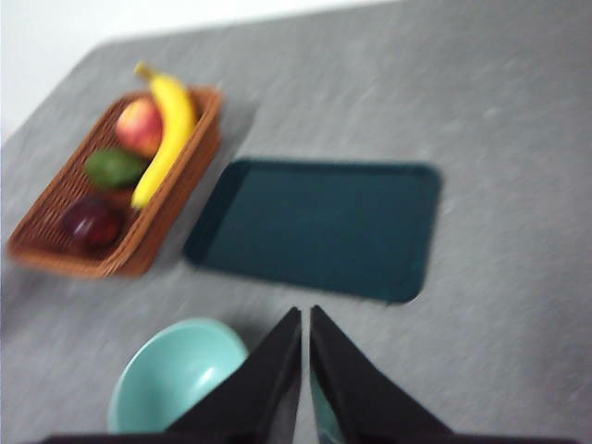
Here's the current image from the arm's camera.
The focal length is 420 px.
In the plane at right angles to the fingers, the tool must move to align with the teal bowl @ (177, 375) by 4.5in to the left and 7.7in down.
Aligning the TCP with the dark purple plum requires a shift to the left.
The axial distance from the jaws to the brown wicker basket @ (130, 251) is 11.3in.
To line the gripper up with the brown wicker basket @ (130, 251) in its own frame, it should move 7.0in to the left and 4.4in down.
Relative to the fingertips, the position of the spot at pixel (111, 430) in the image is lower.
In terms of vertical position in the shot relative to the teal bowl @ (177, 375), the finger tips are further up.
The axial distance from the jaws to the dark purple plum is 13.7in.
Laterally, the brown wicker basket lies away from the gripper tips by 7.0in to the left.
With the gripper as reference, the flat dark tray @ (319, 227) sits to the right.
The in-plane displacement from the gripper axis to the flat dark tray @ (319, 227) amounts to 0.7in to the right and 3.7in down.
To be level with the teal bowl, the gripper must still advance 7.9in.
